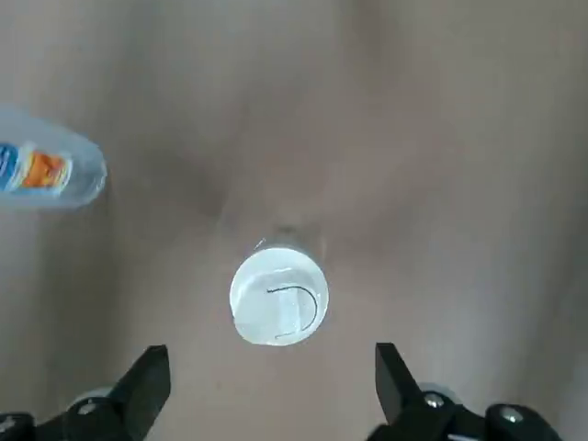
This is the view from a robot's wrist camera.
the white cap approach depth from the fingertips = 0.026 metres
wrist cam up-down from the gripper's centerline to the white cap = Up: 0.009 metres
